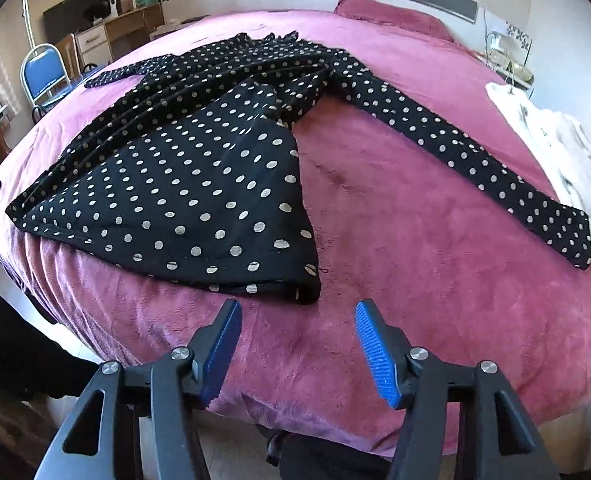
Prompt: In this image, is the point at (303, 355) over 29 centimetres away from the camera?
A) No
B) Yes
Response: A

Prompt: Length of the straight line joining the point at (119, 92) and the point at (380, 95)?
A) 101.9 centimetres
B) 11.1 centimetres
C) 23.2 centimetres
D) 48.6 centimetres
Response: D

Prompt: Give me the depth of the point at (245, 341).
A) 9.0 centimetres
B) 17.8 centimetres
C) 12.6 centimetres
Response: C

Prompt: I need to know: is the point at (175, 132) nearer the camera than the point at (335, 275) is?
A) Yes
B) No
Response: B

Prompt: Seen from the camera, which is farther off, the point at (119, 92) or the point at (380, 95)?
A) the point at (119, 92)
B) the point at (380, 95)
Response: A

